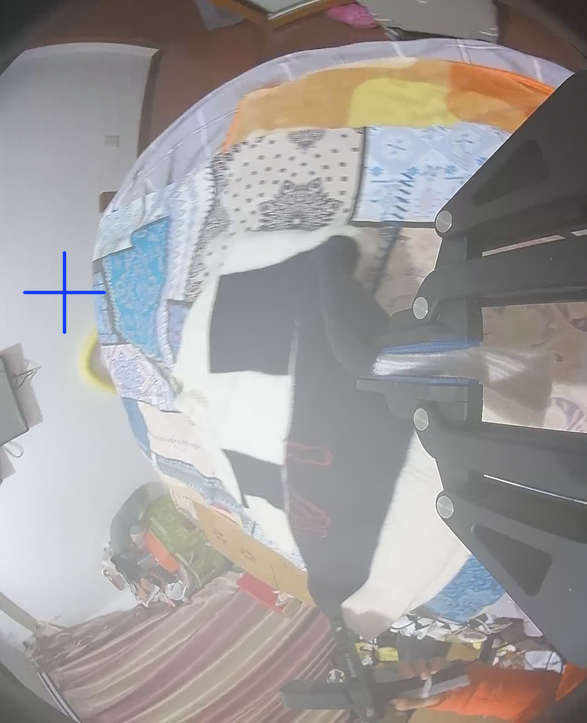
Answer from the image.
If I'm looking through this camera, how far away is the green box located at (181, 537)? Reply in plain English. Roughly 133.9 cm from the viewpoint.
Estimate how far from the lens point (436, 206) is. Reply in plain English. Approximately 18.1 cm.
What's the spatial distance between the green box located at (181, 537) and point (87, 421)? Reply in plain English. It's about 86.0 cm.
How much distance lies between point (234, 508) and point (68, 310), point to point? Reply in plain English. That's roughly 126.8 cm.
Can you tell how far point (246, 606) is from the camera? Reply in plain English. The camera is 131.5 cm from point (246, 606).
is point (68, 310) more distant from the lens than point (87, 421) No.
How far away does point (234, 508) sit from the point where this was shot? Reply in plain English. That's 64.1 cm.
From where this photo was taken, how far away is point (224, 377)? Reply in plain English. I'd say 29.2 cm.
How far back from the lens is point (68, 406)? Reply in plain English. About 110.3 cm from the camera.
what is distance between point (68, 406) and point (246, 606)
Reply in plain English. Just about 162.8 cm.
